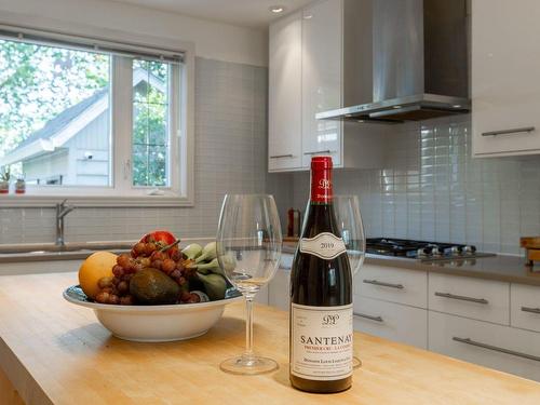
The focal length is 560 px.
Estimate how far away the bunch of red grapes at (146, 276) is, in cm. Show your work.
Edges: (92, 299), (201, 299)
Physical span ≈ 18.3 cm
Apparent span = 201 - 92 = 109 px
Distance = focal length × physical span / apparent span = 560 × 18.3 / 109 = 94.0 cm
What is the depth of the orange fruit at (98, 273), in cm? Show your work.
Edges: (115, 254), (84, 292)
Physical span ≈ 8.8 cm
Apparent span = √((115 - 84)² + (292 - 254)²) = 49 px
Distance = focal length × physical span / apparent span = 560 × 8.8 / 49 = 100.6 cm
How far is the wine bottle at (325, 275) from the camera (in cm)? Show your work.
Edges: (320, 156), (320, 392)
Physical span ≈ 29.8 cm
Apparent span = 392 - 156 = 236 px
Distance = focal length × physical span / apparent span = 560 × 29.8 / 236 = 70.7 cm
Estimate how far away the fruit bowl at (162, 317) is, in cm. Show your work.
Edges: (67, 287), (241, 299)
Physical span ≈ 29.5 cm
Apparent span = √((241 - 67)² + (299 - 287)²) = 174 px
Distance = focal length × physical span / apparent span = 560 × 29.5 / 174 = 94.9 cm
